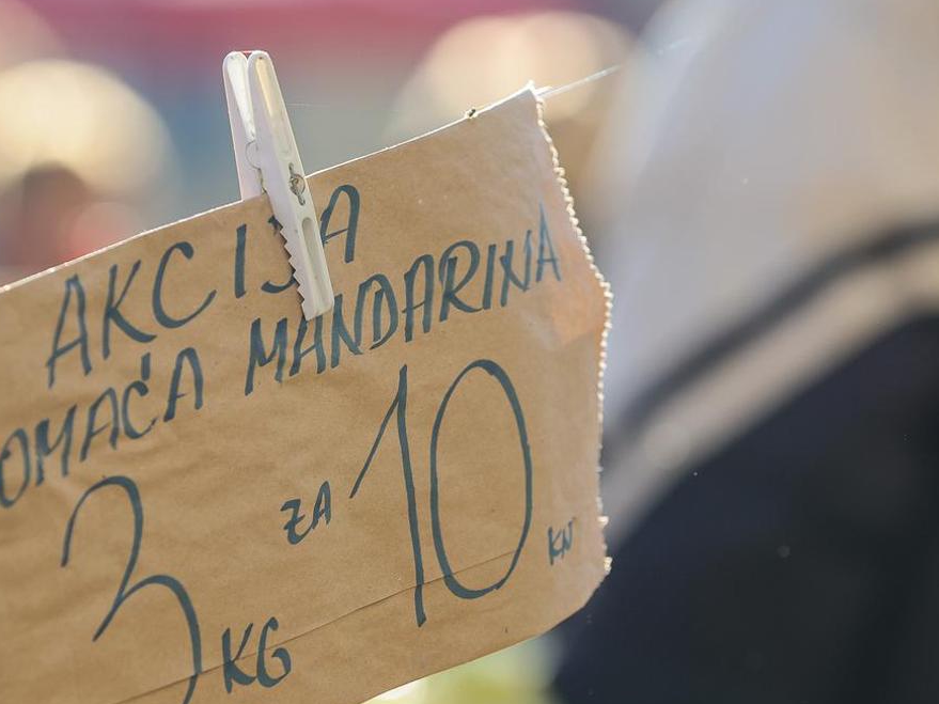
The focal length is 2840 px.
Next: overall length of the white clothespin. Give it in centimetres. 7.4 centimetres.
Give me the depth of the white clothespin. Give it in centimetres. 76.5 centimetres.
